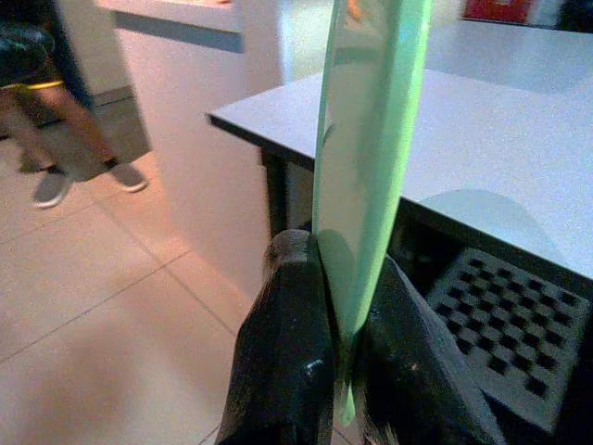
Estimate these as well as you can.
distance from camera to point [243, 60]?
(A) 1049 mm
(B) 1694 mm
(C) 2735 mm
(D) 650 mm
D

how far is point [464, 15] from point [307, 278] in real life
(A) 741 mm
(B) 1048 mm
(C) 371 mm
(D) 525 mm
B

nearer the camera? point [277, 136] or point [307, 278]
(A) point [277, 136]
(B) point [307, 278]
B

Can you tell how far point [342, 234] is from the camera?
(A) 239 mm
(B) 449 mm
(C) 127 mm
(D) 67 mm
D

